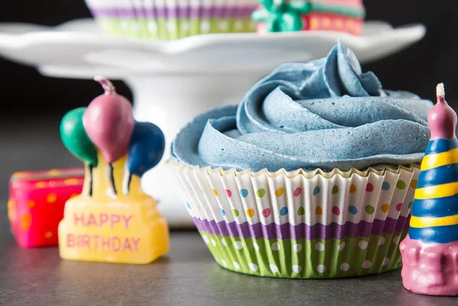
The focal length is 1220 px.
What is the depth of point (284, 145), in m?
0.323
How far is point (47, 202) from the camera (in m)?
0.377
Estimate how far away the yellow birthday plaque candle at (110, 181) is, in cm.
35.4
